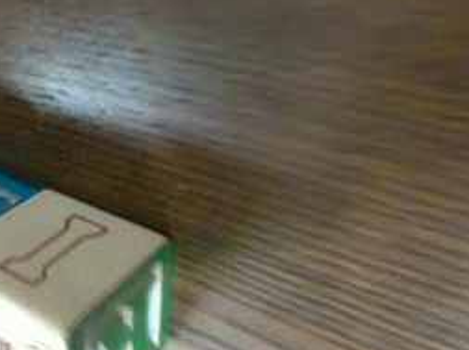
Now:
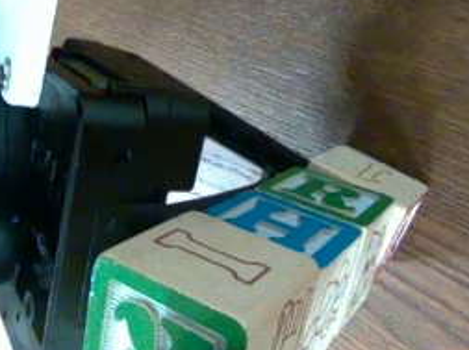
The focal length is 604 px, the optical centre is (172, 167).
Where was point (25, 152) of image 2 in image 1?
out of view
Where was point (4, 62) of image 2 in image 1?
out of view
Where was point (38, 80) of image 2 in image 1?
out of view
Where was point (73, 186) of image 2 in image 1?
out of view
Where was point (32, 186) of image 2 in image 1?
out of view
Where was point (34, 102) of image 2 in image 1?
out of view
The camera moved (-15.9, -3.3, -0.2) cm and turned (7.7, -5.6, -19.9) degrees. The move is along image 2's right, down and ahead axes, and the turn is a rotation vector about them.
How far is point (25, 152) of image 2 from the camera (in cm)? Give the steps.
In image 1: out of view, so can't triangulate
Depth: about 13.1 cm
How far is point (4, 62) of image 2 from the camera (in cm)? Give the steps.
In image 1: out of view, so can't triangulate
Depth: about 13.1 cm
